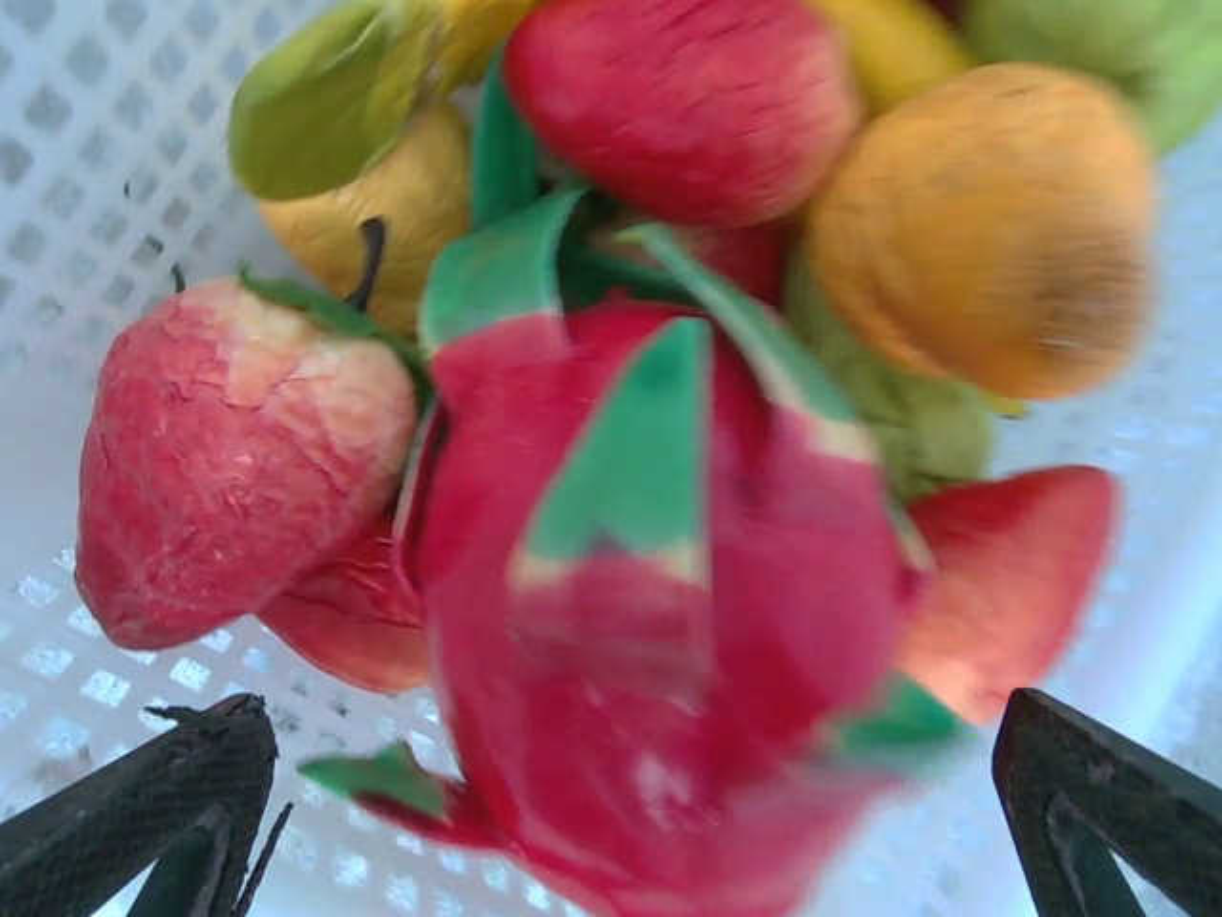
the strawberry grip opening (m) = 0.05
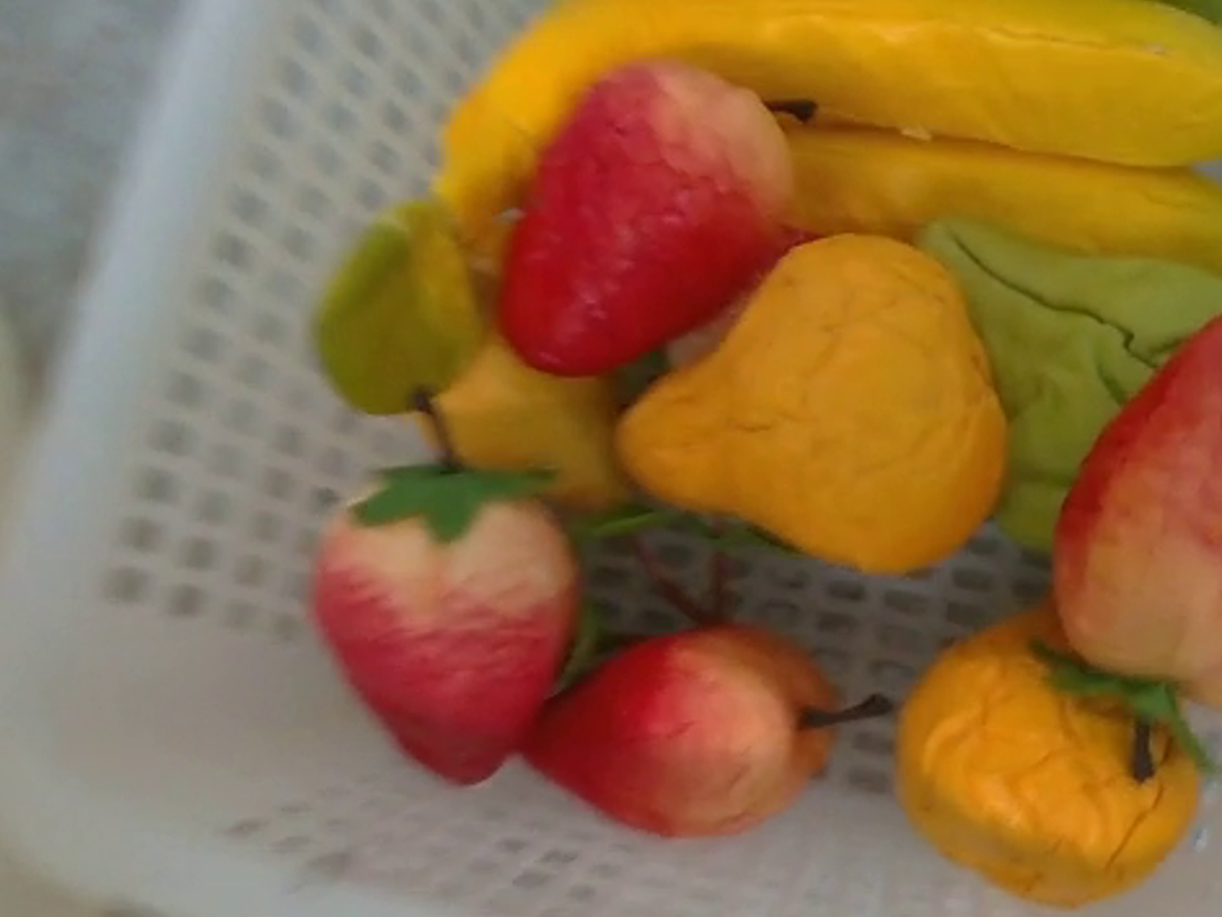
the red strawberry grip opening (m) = 0.05
